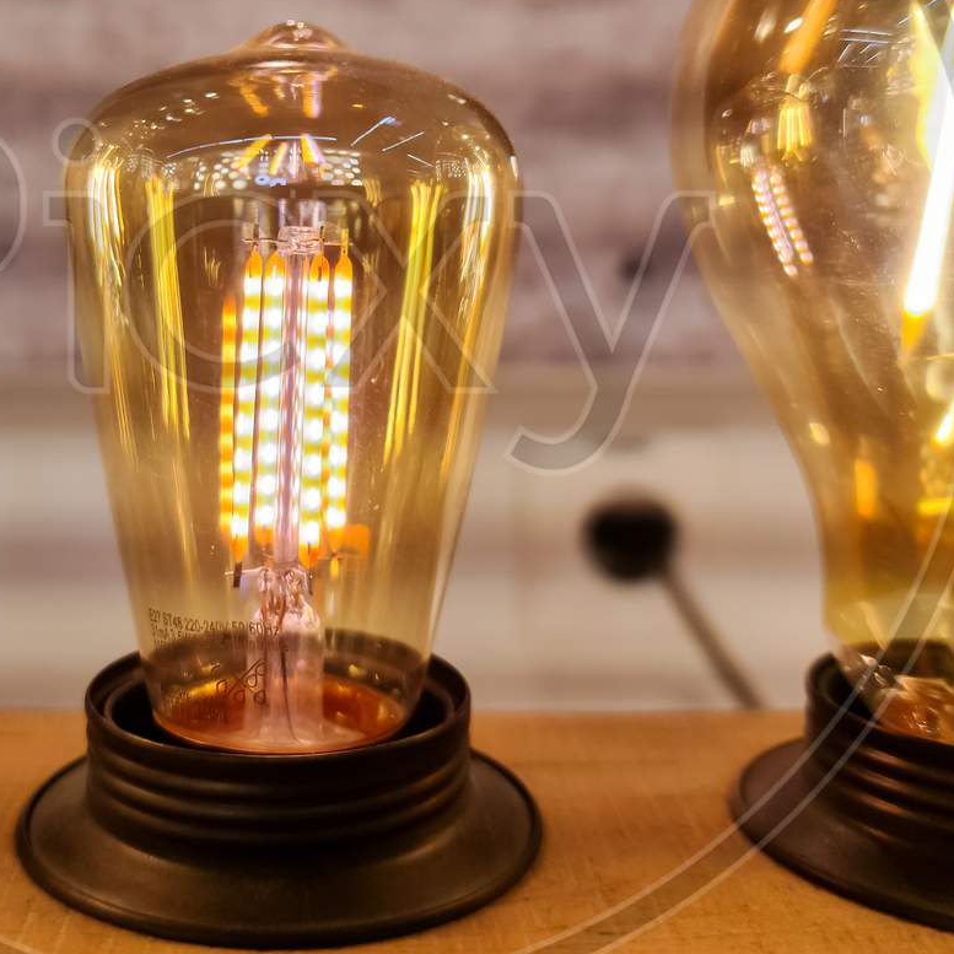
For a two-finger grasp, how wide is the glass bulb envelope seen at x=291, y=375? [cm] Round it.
4cm
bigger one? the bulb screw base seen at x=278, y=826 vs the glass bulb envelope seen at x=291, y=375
the glass bulb envelope
